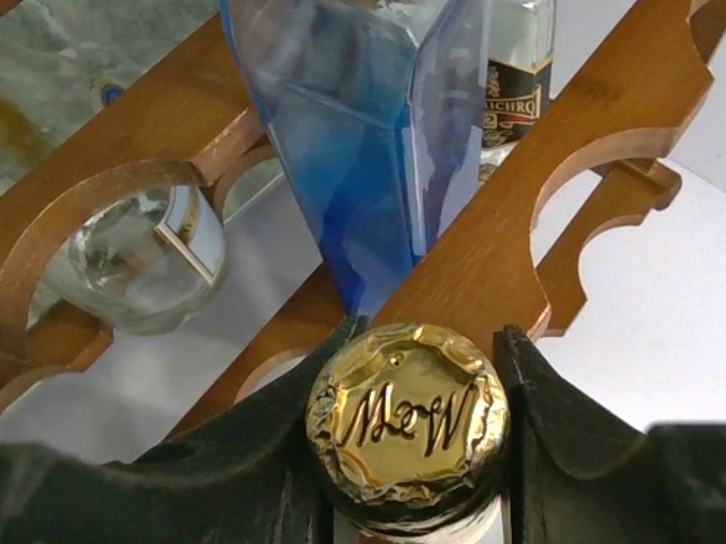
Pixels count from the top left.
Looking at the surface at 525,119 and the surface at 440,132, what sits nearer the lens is the surface at 440,132.
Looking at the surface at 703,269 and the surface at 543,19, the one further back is the surface at 703,269.
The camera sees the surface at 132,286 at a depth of 352 millimeters.
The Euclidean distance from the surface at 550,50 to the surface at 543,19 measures 20 millimeters.
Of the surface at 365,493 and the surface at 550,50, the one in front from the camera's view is the surface at 365,493.
